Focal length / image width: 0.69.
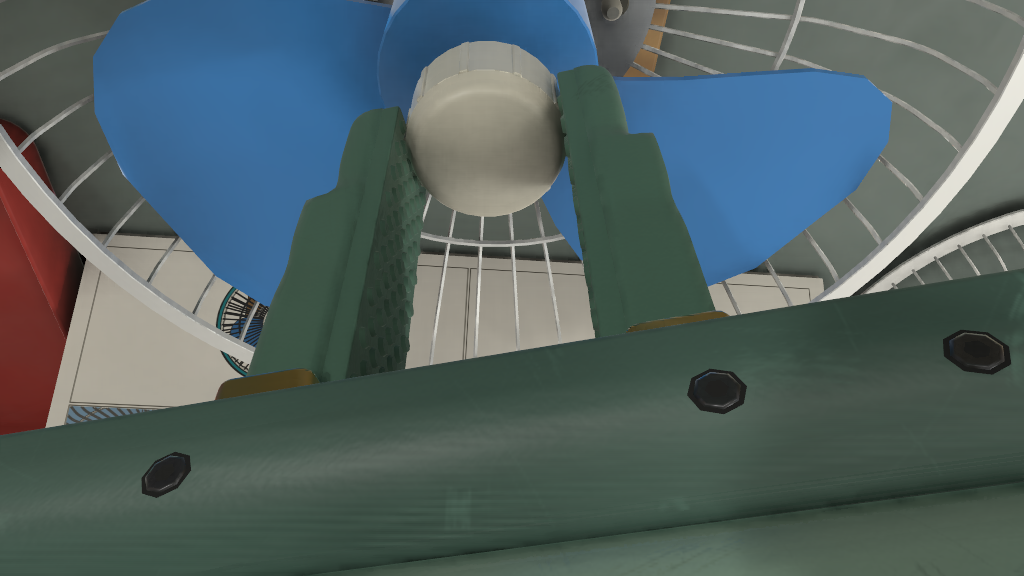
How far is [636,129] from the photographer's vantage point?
0.637ft

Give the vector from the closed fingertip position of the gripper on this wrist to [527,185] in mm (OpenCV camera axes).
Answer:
(8, 12, -8)

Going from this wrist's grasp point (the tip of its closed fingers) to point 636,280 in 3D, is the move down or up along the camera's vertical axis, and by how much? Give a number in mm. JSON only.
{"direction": "down", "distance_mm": 32}

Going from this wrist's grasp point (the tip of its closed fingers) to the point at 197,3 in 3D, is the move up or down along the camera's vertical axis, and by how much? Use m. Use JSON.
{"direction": "up", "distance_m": 0.039}

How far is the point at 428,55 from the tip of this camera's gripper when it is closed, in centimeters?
2.8

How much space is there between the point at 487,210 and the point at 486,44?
3.3cm

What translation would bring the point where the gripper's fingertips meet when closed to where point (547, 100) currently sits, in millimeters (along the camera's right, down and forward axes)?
(12, -3, -14)

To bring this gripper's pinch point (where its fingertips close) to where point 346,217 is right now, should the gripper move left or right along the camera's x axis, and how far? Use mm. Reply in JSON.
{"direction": "left", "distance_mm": 22}

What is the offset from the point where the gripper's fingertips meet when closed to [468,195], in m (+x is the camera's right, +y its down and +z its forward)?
(-0.004, 0.014, -0.007)

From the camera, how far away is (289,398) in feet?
0.23

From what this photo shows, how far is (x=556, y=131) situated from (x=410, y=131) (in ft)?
0.09

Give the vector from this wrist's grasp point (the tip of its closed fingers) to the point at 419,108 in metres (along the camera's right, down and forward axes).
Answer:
(-0.013, -0.001, -0.014)

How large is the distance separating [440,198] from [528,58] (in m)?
0.03

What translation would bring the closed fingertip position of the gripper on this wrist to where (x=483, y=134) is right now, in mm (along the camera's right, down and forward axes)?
(0, 4, -16)

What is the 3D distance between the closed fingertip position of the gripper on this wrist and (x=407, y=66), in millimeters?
31

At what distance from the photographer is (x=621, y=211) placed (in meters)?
0.10

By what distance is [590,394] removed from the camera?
63 millimetres

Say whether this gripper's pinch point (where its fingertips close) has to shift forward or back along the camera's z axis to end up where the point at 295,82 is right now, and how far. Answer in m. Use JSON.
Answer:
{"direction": "forward", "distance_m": 0.041}

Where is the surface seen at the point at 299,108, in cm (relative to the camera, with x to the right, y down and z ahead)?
(-5.8, -4.9, 19.4)

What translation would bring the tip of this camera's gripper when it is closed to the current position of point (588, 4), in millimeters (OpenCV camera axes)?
(28, -51, 63)
